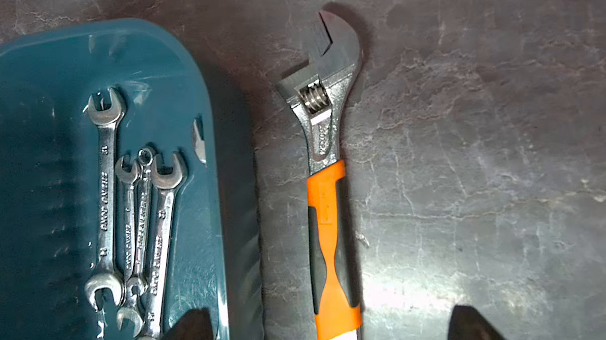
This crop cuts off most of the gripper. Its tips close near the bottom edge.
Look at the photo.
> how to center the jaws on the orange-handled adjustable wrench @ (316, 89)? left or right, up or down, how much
Needs 0.7 cm to the left and 2.1 cm up to point at the orange-handled adjustable wrench.
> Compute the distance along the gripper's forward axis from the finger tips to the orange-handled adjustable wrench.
About 13.0 cm.
